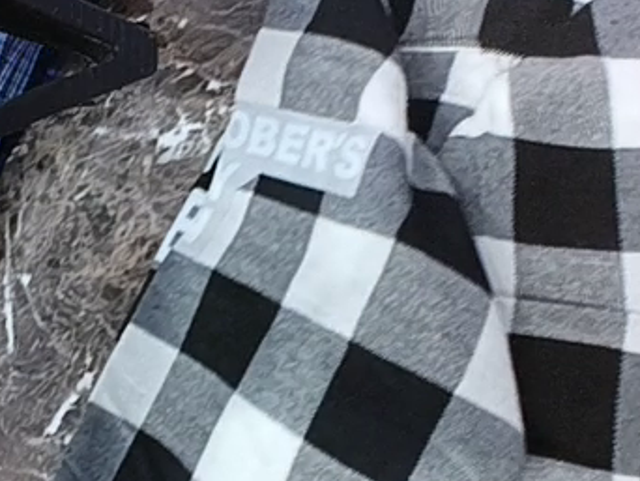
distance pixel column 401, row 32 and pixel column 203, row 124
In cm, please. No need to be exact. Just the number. 11
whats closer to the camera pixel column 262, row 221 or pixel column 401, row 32 pixel column 262, row 221
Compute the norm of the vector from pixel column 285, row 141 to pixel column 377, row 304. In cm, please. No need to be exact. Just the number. 8
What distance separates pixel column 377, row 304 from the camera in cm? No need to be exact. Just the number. 20
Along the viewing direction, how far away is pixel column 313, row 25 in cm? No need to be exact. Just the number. 25
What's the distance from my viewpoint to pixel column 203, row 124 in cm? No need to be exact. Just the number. 32
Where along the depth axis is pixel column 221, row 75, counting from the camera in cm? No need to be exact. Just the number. 33
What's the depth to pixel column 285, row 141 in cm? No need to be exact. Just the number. 25
